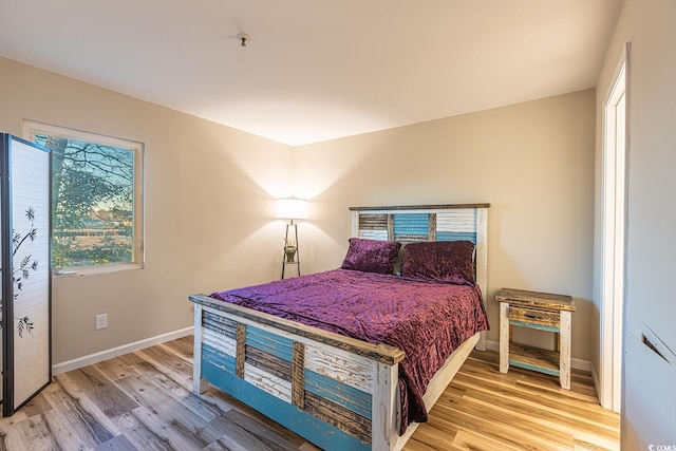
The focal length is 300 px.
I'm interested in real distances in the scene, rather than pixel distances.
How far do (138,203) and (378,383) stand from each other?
2.78 meters

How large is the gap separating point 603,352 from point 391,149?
267 centimetres

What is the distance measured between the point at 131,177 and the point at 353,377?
110 inches

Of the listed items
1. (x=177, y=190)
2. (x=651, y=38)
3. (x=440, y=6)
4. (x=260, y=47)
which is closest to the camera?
(x=651, y=38)

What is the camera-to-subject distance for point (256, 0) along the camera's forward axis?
63.1 inches

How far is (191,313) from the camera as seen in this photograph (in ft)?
11.0

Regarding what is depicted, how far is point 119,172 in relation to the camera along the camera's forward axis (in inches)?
112

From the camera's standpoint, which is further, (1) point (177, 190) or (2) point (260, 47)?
(1) point (177, 190)

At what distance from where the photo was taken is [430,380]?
1717mm

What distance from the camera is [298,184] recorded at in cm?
455

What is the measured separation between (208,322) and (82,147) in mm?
1935

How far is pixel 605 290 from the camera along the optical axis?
2010 millimetres

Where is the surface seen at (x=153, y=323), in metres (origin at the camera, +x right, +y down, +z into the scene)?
(-1.83, 0.98, 3.02)

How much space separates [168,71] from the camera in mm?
2338

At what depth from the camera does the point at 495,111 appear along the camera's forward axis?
299 centimetres

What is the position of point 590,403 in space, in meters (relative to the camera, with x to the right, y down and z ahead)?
(1.74, 1.23, 2.09)

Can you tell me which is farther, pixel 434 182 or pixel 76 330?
pixel 434 182

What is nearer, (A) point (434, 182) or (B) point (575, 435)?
(B) point (575, 435)

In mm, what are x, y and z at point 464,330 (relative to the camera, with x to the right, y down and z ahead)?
(942, 780, 2268)

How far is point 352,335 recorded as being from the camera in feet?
5.07

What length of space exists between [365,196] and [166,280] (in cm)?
243

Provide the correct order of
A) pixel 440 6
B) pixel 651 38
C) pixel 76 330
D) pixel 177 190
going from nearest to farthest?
pixel 651 38
pixel 440 6
pixel 76 330
pixel 177 190

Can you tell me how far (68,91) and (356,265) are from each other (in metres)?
3.00
